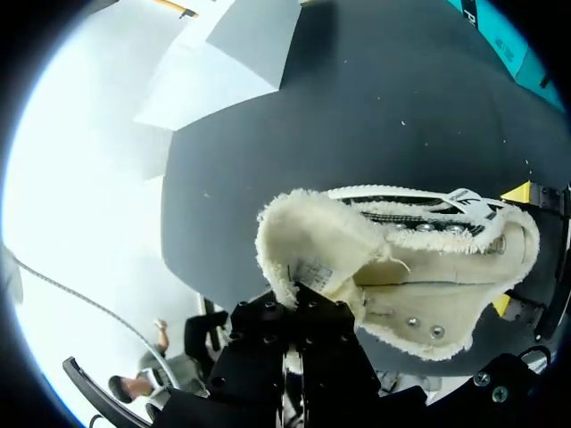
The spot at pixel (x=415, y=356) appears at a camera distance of 5 inches.
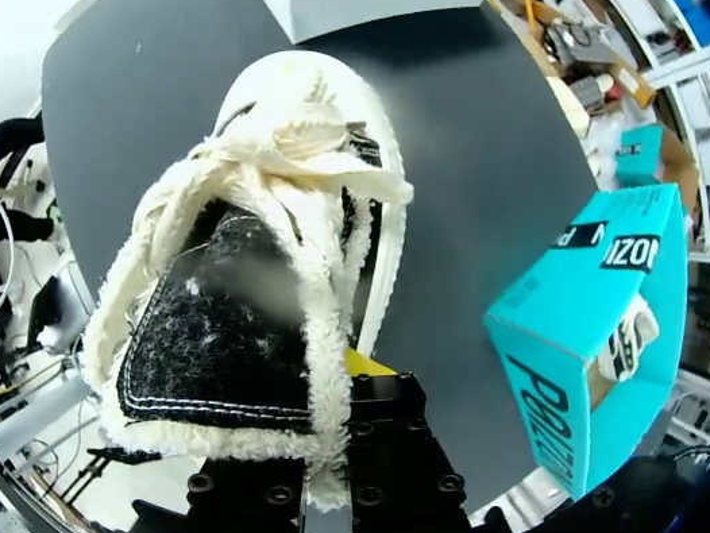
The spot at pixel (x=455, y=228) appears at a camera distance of 11 inches.
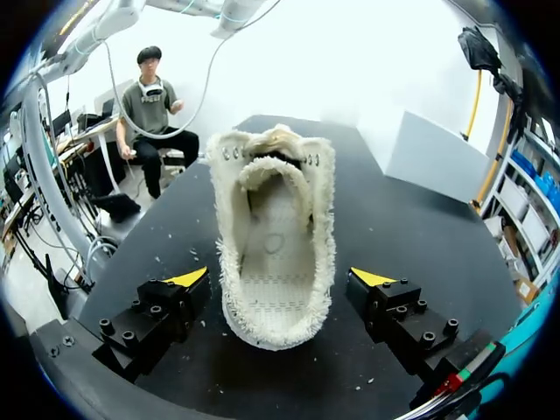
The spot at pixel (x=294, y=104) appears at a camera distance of 54 inches.
